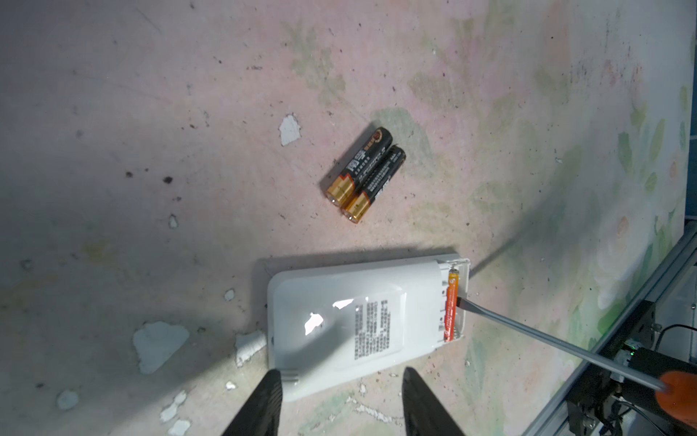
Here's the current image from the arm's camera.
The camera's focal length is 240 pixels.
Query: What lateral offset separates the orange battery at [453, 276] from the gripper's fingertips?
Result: 7.2 cm right
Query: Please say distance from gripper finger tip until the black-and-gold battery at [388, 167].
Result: roughly 9.3 cm
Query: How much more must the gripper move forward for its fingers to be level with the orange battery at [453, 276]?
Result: roughly 6.2 cm
